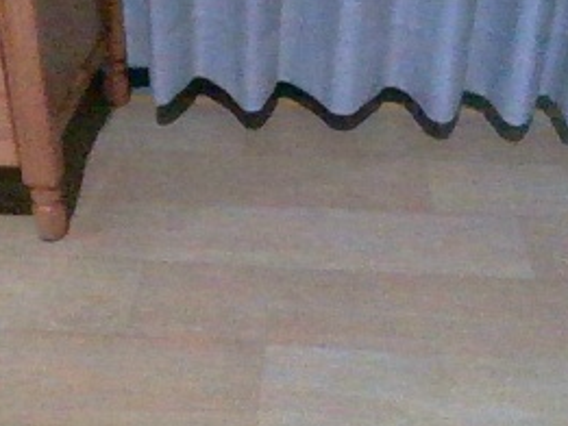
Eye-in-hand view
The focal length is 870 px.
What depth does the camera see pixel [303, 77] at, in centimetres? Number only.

115.6

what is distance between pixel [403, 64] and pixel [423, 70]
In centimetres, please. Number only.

2.7

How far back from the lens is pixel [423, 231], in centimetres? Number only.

106.2

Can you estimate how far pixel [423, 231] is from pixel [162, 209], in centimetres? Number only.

32.5

